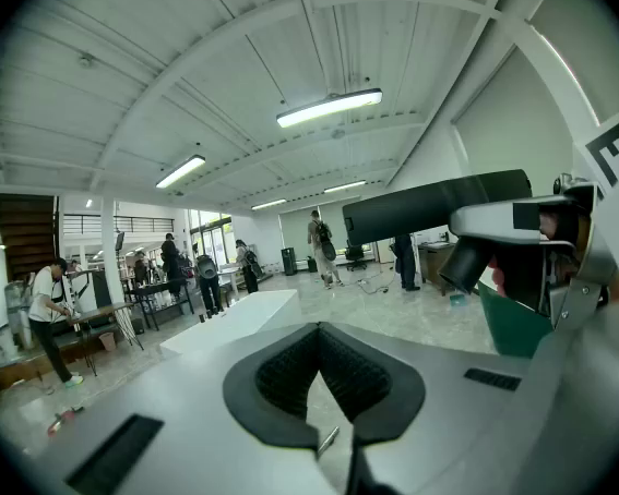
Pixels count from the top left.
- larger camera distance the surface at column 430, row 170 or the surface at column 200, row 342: surface at column 430, row 170
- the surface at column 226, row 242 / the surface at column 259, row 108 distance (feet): 14.7
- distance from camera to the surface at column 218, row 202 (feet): 15.6
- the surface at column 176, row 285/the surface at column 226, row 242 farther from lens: surface at column 226, row 242
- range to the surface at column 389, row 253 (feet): 17.2
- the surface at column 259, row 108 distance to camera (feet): 5.3
